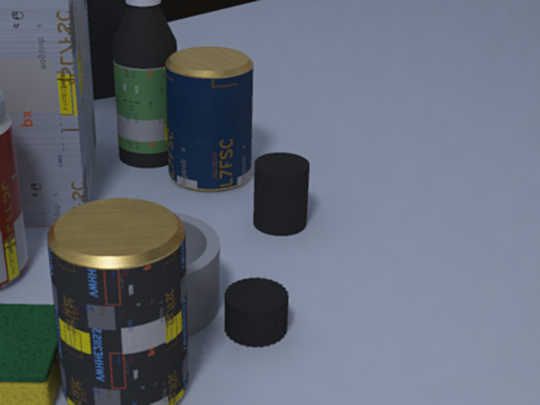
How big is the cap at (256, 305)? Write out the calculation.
True size ≈ 4.8 cm
Edges: (256, 278), (256, 347)
Size in the image = 347 - 278 = 69 px
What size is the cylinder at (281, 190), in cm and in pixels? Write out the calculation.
True size ≈ 6.7 cm
Edges: (280, 235), (282, 152)
Size in the image = √((282 - 280)² + (235 - 152)²) = 83 px
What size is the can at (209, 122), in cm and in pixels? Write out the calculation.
True size ≈ 12.5 cm
Edges: (209, 46), (209, 191)
Size in the image = 191 - 46 = 145 px
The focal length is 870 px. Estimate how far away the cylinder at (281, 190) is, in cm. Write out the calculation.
Distance from the camera = focal length · true size / size in the image = 870 · 6.7 / 83 = 70.2 cm
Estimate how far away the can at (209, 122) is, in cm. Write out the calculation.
Distance from the camera = focal length · true size / size in the image = 870 · 12.5 / 145 = 75.0 cm
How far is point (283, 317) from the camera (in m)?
0.56
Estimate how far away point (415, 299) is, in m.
0.61
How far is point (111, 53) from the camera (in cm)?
92.4
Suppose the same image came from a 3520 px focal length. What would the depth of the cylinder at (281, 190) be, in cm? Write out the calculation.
Distance from the camera = focal length · true size / size in the image = 3520 · 6.7 / 83 = 284.1 cm
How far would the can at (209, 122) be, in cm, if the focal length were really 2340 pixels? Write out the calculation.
Distance from the camera = focal length · true size / size in the image = 2340 · 12.5 / 145 = 201.7 cm
